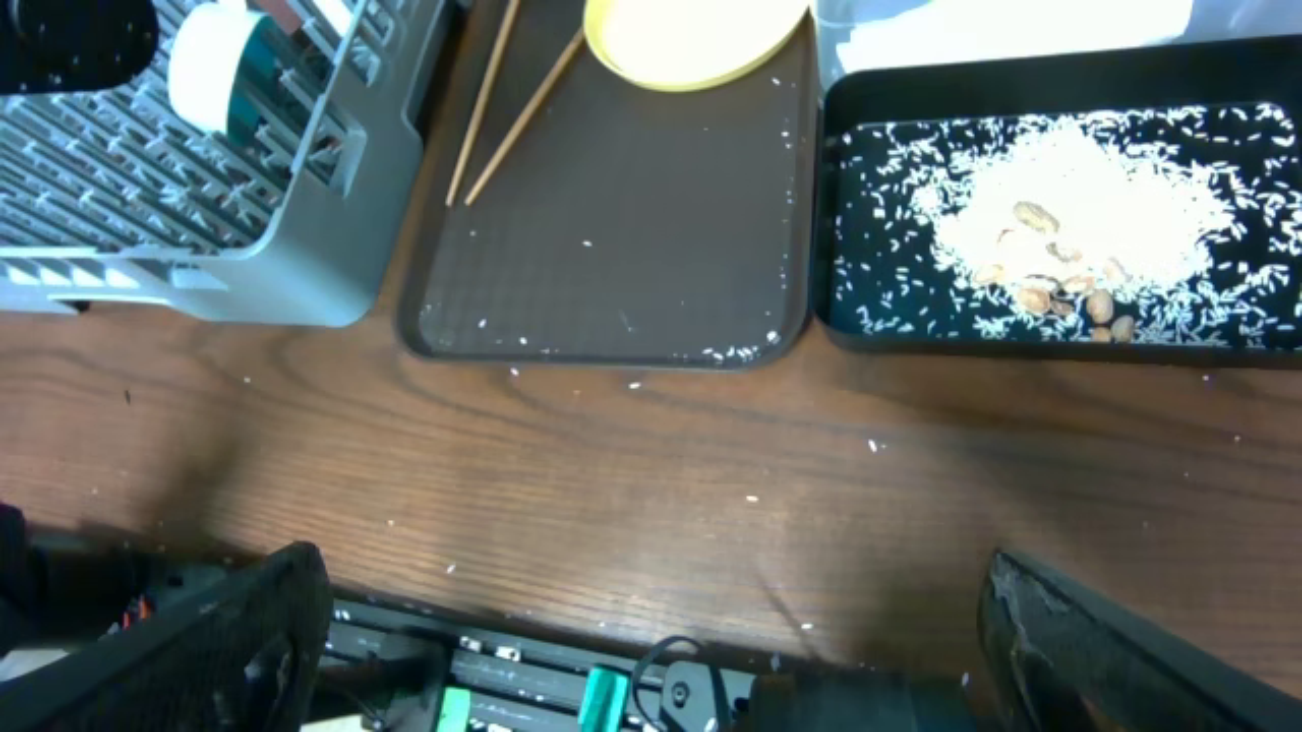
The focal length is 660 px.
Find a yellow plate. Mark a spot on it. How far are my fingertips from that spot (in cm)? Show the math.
Where the fingertips would meet: at (643, 605), depth ≈ 9.5 cm
Yellow plate: at (676, 43), depth ≈ 51.5 cm
Ahead = object depth - fingertip depth = 51.5 - 9.5 = 42.0 cm
Right of the fingertips ≈ 2.5 cm
Down from the fingertips ≈ -28.5 cm
Total distance = √(ahead² + right² + down²) = √(42.0² + 2.5² + (-28.5)²) = 50.8 cm
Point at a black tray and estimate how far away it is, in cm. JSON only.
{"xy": [924, 114], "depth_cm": 43.1}
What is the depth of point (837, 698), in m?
0.21
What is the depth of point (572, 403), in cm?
43.3
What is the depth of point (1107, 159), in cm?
38.8
